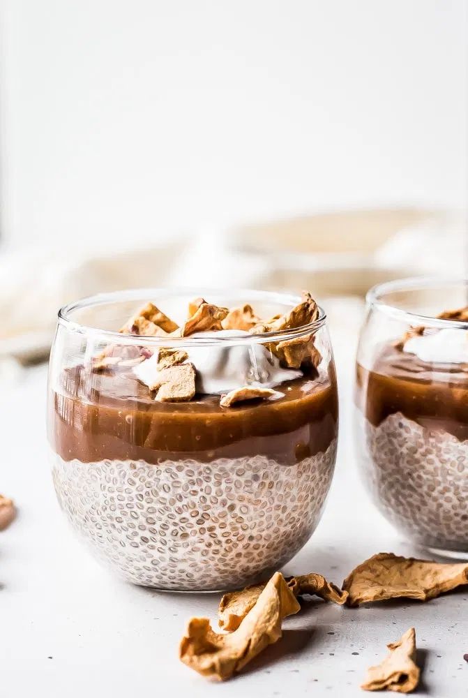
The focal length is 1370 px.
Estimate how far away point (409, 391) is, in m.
0.434
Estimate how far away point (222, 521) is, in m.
0.398
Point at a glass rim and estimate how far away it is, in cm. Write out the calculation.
Position in the image: (187, 341)
Edges: (57, 316), (325, 318)
Size in pixels = √((325 − 57)² + (318 − 316)²) = 268 px
Actual size ≈ 8.2 cm
Distance = focal length × actual size / size in pixels = 1370 × 8.2 / 268 = 41.9 cm
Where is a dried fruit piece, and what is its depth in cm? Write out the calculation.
Position in the image: (251, 595)
Edges: (217, 610), (346, 592)
Size in pixels = √((346 − 217)² + (610 − 592)²) = 130 px
Actual size ≈ 3.8 cm
Distance = focal length × actual size / size in pixels = 1370 × 3.8 / 130 = 40.0 cm
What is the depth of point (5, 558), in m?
0.449
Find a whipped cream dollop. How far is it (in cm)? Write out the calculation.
Position in the image: (225, 366)
Edges: (134, 367), (300, 371)
Size in pixels = √((300 − 134)² + (371 − 367)²) = 166 px
Actual size ≈ 4.8 cm
Distance = focal length × actual size / size in pixels = 1370 × 4.8 / 166 = 39.6 cm
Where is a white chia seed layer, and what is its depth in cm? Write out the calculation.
Position in the image: (194, 516)
Edges: (67, 516), (320, 514)
Size in pixels = √((320 − 67)² + (516 − 514)²) = 253 px
Actual size ≈ 7.4 cm
Distance = focal length × actual size / size in pixels = 1370 × 7.4 / 253 = 40.1 cm
